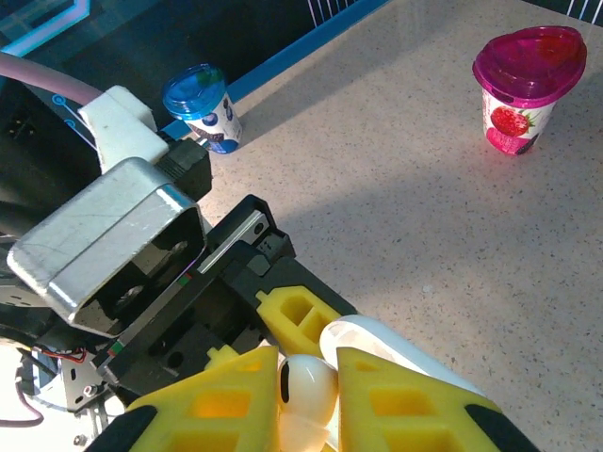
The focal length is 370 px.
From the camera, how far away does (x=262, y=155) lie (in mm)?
553

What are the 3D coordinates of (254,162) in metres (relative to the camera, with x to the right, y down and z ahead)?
(-0.072, -0.101, 0.551)

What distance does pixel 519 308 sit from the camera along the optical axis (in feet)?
1.127

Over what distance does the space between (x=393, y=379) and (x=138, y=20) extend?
0.654 metres

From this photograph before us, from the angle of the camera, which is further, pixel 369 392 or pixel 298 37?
pixel 298 37

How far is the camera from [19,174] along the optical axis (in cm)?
14.6

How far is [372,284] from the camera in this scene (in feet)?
1.307

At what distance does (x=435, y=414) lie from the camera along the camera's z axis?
2.41 inches

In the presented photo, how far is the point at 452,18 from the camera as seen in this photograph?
1.936 ft

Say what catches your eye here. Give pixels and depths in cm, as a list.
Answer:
- earbud (310, 388): 8.4 cm
- open lid (400, 351): 10.8 cm

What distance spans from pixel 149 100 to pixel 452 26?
0.519 m

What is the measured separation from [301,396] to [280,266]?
0.070 m

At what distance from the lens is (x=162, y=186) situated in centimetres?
9.7

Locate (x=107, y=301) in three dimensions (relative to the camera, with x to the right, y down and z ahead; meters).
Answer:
(-0.050, 0.019, 0.094)

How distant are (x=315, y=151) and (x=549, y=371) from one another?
1.218 feet

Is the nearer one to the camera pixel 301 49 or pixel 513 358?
pixel 513 358

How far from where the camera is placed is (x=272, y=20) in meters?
0.659

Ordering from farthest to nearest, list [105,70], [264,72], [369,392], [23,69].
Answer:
1. [264,72]
2. [105,70]
3. [23,69]
4. [369,392]
